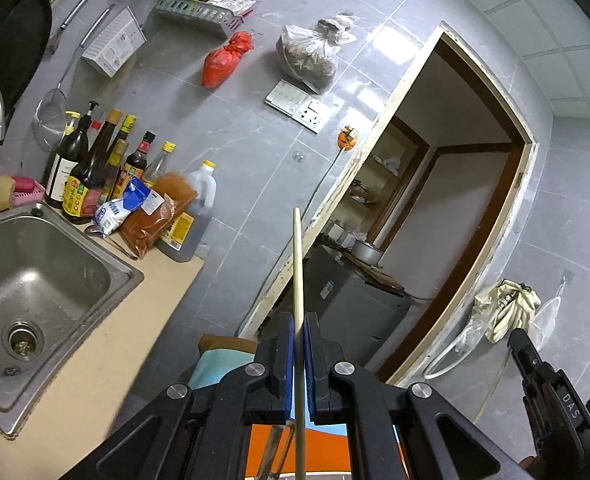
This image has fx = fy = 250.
the spot at [384, 175] depth (from camera) (centimetres) = 206
the spot at [332, 189] vs the spot at [184, 265] nearer camera = spot at [184, 265]
the spot at [319, 181] range from camera (centimetres) = 68
the spot at [146, 75] depth estimate (centimetres) = 53
